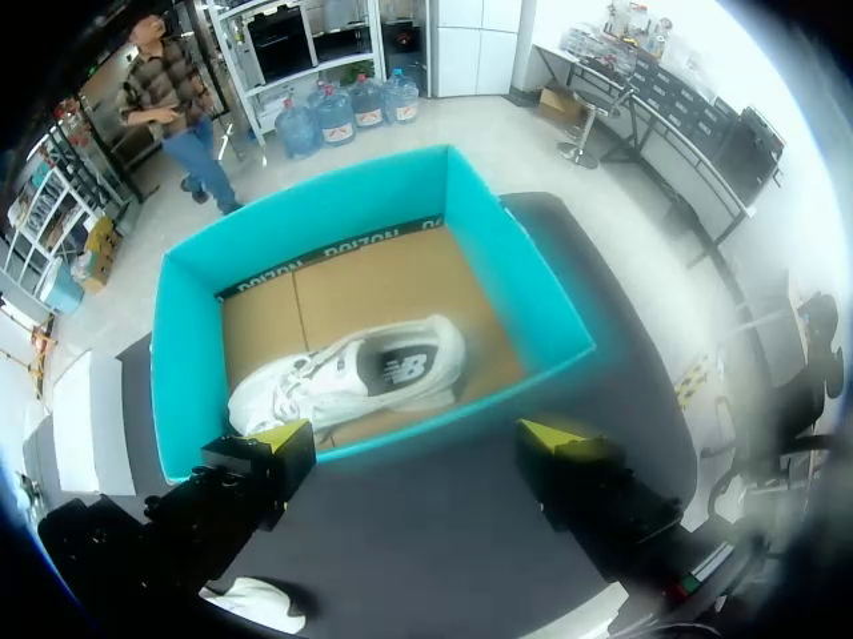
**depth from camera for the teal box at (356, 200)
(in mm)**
Roughly 331 mm.

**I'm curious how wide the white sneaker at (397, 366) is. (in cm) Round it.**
roughly 7 cm

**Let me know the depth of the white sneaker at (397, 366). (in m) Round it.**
About 0.29 m.

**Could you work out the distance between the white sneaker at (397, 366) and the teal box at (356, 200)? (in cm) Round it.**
About 21 cm, straight-line.

